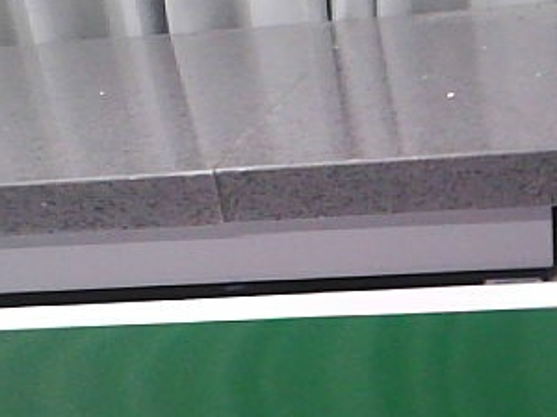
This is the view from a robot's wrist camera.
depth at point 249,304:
64 cm
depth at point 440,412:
35 cm
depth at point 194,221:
63 cm
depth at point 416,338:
41 cm
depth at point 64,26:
133 cm
